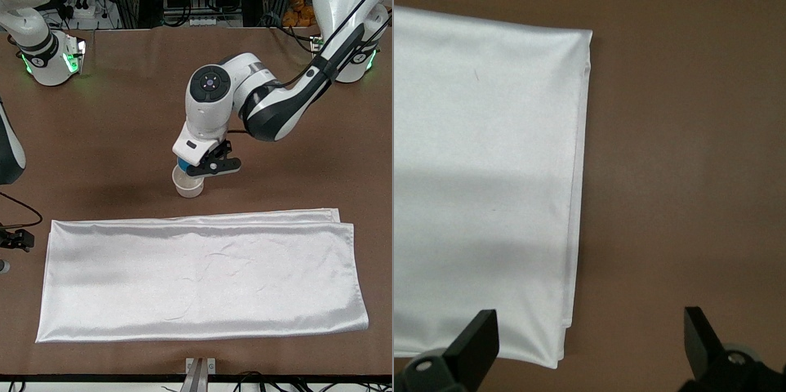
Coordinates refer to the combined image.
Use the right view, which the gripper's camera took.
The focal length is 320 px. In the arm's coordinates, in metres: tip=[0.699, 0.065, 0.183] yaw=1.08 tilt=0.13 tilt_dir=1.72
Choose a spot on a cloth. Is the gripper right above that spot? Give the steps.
Cloth: at (464, 180)
Where the gripper would land: (584, 245)
Gap right in the image: about -0.124 m
Gap up in the image: about 0.072 m
Image right, in the arm's axes = (cos(yaw), sin(yaw)) = (cos(1.08), sin(1.08)) = (0.471, 0.882)
Image up, in the arm's axes = (-sin(yaw), cos(yaw)) = (-0.882, 0.471)
Move = gap right * image right + gap up * image up = -0.124 * (0.471, 0.882) + 0.072 * (-0.882, 0.471) = (-0.122, -0.075) m
Goal = tip + move = (0.699, 0.065) + (-0.122, -0.075) = (0.577, -0.010) m
Distance to move = sqrt((-0.122)^2 + (-0.075)^2) = 0.143 m
Lined up (within 0.02 m)? 0.143 >= 0.02, so no
